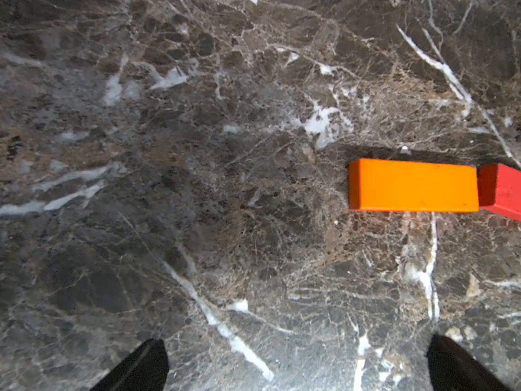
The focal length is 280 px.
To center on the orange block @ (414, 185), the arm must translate right.
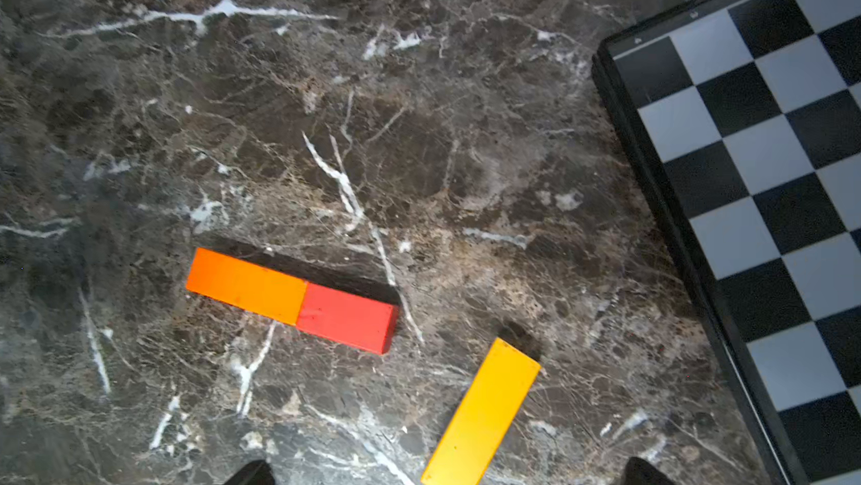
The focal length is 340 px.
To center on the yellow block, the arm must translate right.
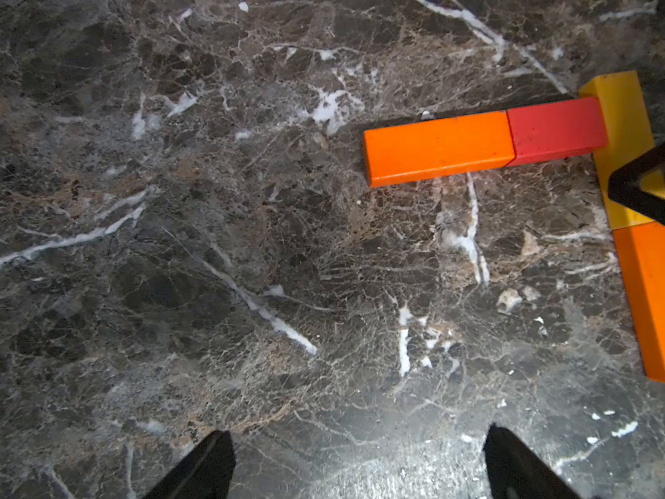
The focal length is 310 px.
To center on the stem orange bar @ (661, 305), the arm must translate right.
